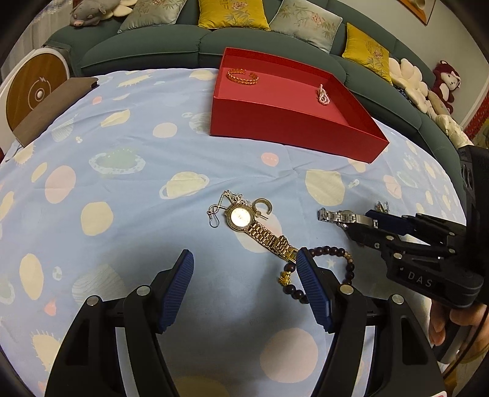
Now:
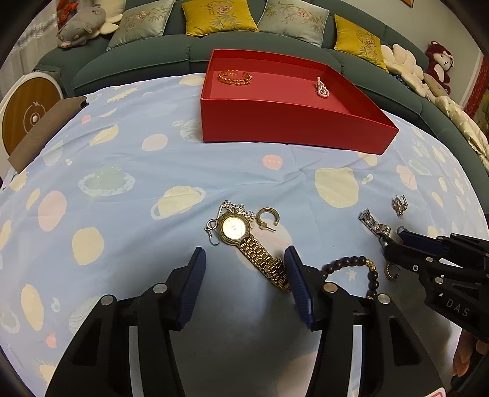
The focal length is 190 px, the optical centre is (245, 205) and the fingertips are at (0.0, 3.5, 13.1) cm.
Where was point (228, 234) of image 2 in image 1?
[235, 223]
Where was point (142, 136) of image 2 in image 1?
[153, 123]
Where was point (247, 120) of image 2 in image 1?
[251, 120]
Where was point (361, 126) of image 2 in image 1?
[354, 136]
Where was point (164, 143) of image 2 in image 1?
[174, 132]
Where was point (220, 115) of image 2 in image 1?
[228, 113]
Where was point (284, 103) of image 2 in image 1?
[286, 108]
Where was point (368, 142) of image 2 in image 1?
[359, 151]
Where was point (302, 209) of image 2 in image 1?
[292, 203]
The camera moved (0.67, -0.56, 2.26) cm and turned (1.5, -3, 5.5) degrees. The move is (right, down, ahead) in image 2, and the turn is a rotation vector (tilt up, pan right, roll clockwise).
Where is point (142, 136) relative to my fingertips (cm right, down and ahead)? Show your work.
Same point in image 1: (153, 123)
Lens distortion: large, but it has little effect on this depth
With the camera's turn undone = (153, 123) rotated by (-1.5, 3, -5.5) degrees = (159, 139)
Disparity in x = 159 - 142 = 17 px
Pixels from centre = 159 - 245 = -86 px
Depth = (focal length · move right - pixels from centre · move ahead) / disparity = (190 · 0.67 - (-86) · 2.26) / 17 = (127.3 - (-194.36)) / 17 = 321.66 / 17 = 18.9 cm
Right of the camera ≈ -12.2 cm
Down from the camera ≈ -8.0 cm
Offset = (right, down, depth) - fingertips = (-12.2, -8.0, 18.9) - (0.0, 3.5, 13.1) = (-12.2, -11.5, 5.8) cm
Would closing now pinch that exact spot? no
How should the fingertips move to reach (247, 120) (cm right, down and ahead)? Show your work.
Same point in image 1: (251, 120)
Lens distortion: small
With the camera's turn undone = (251, 120) rotated by (-1.5, 3, -5.5) degrees = (253, 125)
Disparity in x = 253 - 247 = 6 px, too small to triangulate
Estimated depth ≈ 16.4 cm
Right of the camera ≈ 0.1 cm
Down from the camera ≈ -7.9 cm
Offset = (right, down, depth) - fingertips = (0.1, -7.9, 16.4) - (0.0, 3.5, 13.1) = (0.1, -11.4, 3.3) cm
Would closing now pinch that exact spot? no
